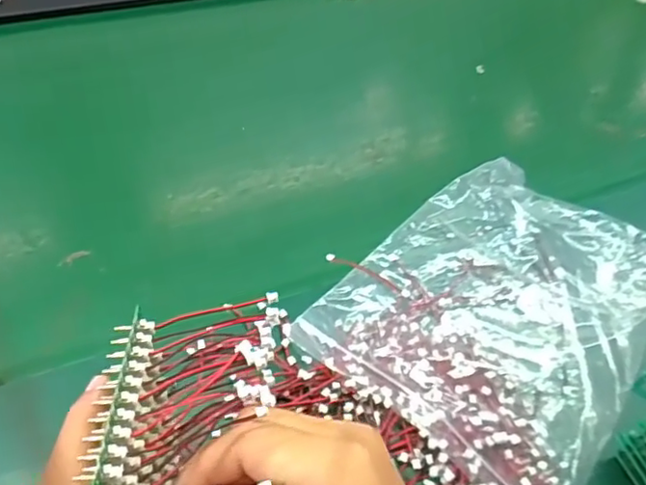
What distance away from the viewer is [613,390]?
371 millimetres

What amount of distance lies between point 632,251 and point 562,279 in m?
0.064

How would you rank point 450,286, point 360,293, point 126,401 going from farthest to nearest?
1. point 450,286
2. point 360,293
3. point 126,401

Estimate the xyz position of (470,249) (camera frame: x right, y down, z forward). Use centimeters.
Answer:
(10.1, 0.5, 42.7)

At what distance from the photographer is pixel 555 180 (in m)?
0.776

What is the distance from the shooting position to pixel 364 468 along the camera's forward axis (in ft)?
0.679

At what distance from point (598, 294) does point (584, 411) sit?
0.090m

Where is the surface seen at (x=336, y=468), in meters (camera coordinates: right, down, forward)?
(0.005, 0.077, 0.206)

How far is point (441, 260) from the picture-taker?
421 millimetres

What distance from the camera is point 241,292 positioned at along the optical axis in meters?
0.544

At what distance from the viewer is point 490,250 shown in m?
0.426

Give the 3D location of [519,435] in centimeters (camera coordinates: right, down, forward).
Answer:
(10.5, 10.5, 33.4)

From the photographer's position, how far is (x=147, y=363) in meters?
0.231

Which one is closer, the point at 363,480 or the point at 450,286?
the point at 363,480

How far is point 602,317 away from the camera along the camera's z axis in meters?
0.406

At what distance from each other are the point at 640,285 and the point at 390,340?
0.187 meters

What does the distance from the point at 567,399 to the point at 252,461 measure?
0.228 m

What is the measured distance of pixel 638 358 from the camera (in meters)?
0.386

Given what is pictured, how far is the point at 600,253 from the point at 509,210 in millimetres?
68

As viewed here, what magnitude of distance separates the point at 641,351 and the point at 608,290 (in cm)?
4.7

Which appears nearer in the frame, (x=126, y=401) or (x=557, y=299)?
(x=126, y=401)

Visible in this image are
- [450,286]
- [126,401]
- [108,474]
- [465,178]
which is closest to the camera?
[108,474]

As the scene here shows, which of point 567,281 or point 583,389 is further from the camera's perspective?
point 567,281
